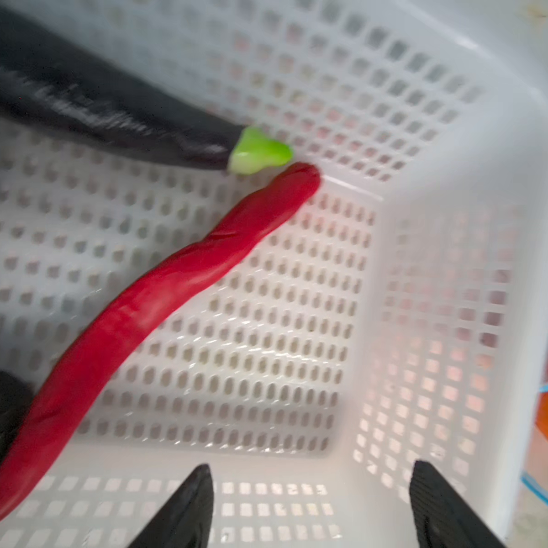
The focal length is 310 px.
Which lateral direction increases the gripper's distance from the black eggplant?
Right.
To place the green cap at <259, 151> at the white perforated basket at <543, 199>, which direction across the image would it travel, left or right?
Right.
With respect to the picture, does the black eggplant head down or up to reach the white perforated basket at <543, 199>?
Down.
